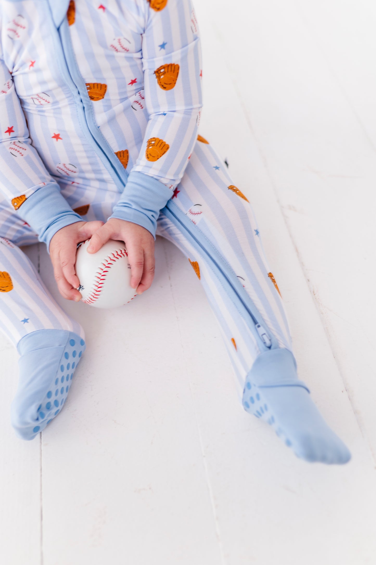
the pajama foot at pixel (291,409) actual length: 11.5 centimeters
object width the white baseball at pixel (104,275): 7.3 centimeters
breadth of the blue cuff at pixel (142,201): 5.3 centimeters
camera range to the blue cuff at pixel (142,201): 63.7 centimeters
